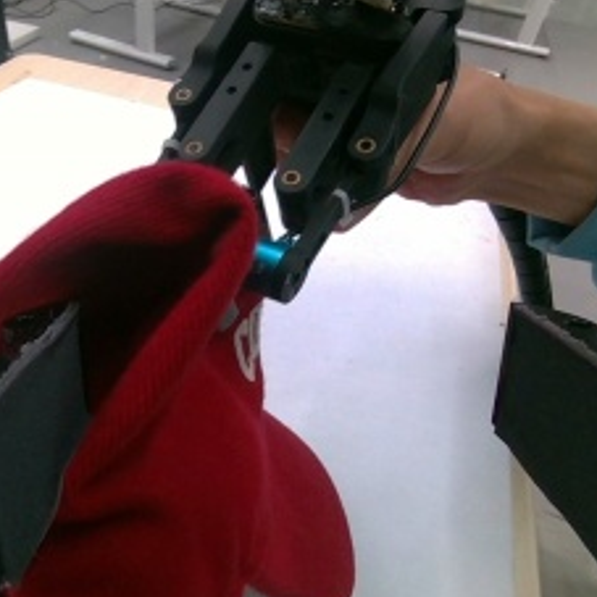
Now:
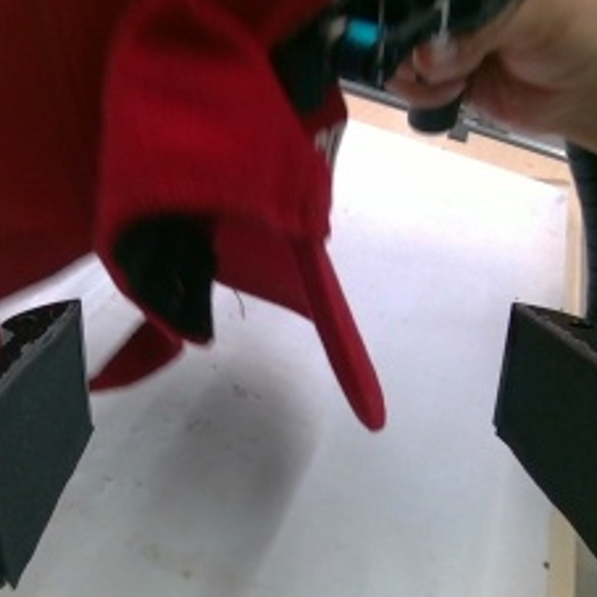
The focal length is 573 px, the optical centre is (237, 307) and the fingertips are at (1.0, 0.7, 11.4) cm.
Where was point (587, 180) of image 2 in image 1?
[505, 218]
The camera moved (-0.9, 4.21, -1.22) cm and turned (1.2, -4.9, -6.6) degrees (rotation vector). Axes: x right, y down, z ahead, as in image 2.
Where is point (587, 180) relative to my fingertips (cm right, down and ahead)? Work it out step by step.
Match in image 1: (505, 218)
Lens distortion: small
With the camera's turn undone = (505, 218) rotated by (-1.2, 4.9, 6.6) degrees = (575, 262)
Parallax in y = 262 - 180 = 82 px
Pixels from centre = 262 - 307 = -45 px
Depth = (focal length · move down - pixels from centre · move ahead) / parallax = (573 · 4.21 - (-45) · (-1.22)) / 82 = (2412.33 - 54.9) / 82 = 2357.43 / 82 = 28.7 cm
Right of the camera ≈ 17.7 cm
Down from the camera ≈ -6.5 cm
Offset = (right, down, depth) - fingertips = (17.7, -6.5, 28.7) - (1.0, 0.7, 11.4) = (16.7, -7.2, 17.3) cm
If I closed now, would that point be between the fingertips? no
